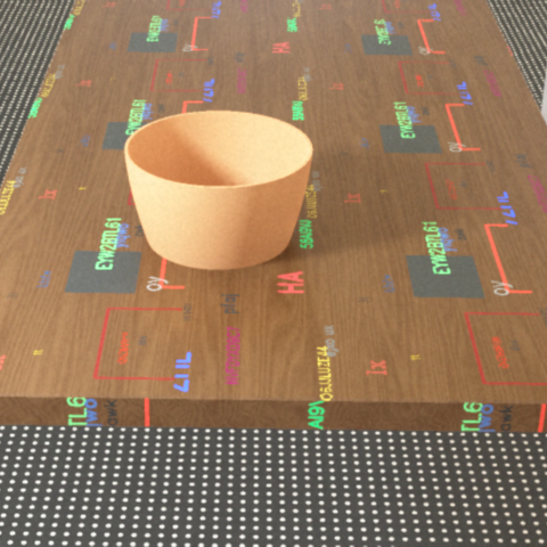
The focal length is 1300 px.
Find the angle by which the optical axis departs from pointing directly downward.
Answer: Approx. 60°.
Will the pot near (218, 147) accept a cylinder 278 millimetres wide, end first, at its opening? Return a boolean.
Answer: False
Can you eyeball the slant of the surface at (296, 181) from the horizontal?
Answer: Approx. 84°.
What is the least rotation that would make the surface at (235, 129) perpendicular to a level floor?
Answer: Approx. 7°.
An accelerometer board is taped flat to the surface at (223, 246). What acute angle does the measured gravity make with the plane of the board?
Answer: Approx. 14°.
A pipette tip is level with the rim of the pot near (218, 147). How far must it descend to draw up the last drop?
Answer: Approx. 85 millimetres.
